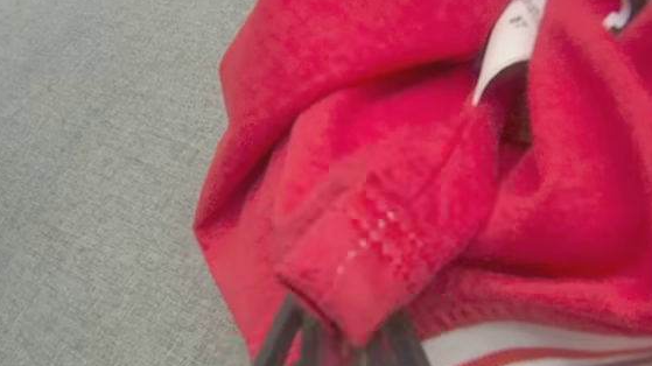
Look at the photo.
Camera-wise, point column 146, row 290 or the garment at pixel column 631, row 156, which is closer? The garment at pixel column 631, row 156 is the nearer one.
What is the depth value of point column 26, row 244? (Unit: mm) Somewhere near 201 millimetres.
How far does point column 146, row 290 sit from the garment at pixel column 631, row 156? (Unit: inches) approx 5.3 inches
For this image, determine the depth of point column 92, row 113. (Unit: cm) Estimated at 23.4 centimetres.
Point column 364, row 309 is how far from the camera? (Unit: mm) I'd say 82 millimetres.
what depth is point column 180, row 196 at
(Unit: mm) I'd estimate 189 millimetres.
